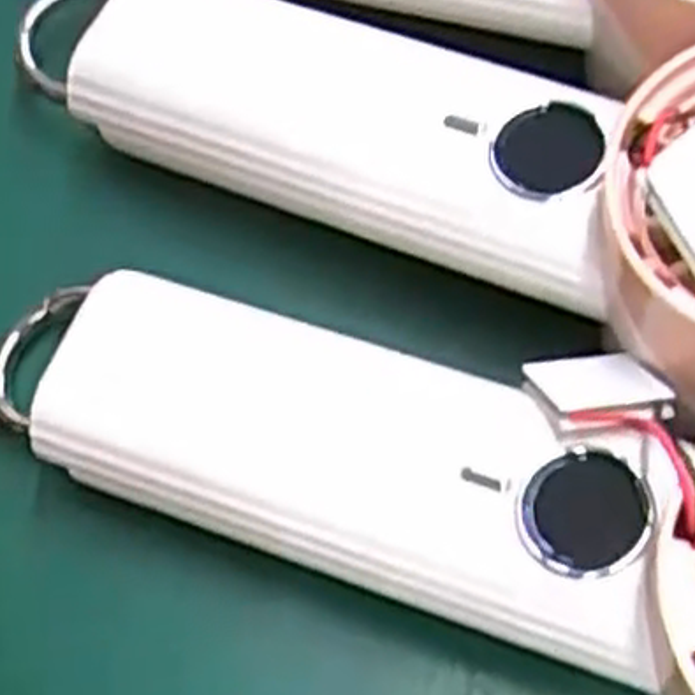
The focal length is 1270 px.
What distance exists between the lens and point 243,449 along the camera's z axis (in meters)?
0.221

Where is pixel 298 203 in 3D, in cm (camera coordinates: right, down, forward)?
(-1.0, -2.9, 25.5)

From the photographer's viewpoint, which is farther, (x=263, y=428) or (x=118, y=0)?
(x=118, y=0)

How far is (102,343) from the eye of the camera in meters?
0.237

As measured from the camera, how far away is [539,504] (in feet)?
0.671

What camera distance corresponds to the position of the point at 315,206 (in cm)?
25.2

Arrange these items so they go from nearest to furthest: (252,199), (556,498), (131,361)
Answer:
(556,498), (131,361), (252,199)

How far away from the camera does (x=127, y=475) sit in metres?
0.228

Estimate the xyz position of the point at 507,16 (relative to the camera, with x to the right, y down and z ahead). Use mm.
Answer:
(34, -70, 264)

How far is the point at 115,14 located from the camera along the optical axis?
0.885 feet

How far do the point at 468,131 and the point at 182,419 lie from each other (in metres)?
0.076

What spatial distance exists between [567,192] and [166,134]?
0.084 metres

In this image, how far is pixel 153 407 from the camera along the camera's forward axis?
0.746ft

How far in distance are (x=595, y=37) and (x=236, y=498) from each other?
0.402 ft

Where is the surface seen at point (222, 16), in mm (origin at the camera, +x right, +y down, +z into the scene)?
(-26, -68, 263)

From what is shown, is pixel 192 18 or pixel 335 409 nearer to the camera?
pixel 335 409

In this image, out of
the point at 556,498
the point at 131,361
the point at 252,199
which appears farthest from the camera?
the point at 252,199

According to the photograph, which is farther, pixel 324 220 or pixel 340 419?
pixel 324 220

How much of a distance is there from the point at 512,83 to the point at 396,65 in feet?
0.077

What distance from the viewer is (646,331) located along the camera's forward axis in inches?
8.55

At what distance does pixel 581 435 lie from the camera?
0.687ft
